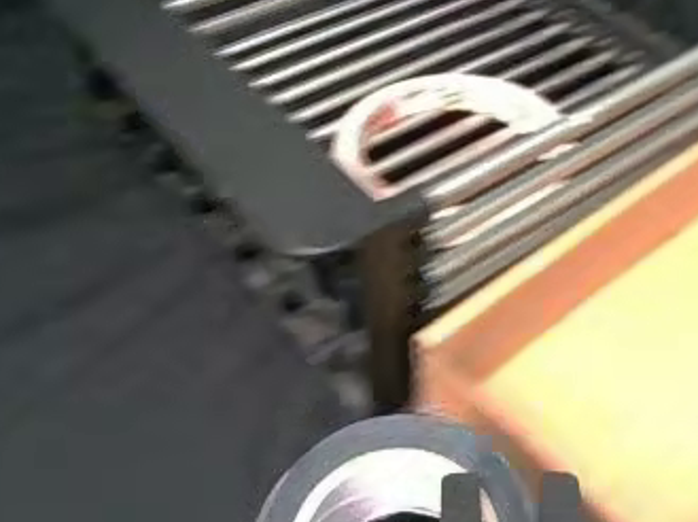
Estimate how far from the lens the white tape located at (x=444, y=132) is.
I'd estimate 35.8 centimetres.
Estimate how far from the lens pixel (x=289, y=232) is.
I'd estimate 21.1 centimetres.
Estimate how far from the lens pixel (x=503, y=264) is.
I'd estimate 26.8 centimetres.
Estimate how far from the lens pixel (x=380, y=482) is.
I'd estimate 18.6 centimetres.
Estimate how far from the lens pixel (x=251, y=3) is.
I'd estimate 40.6 centimetres.
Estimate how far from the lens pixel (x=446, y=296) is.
I'd estimate 25.9 centimetres.
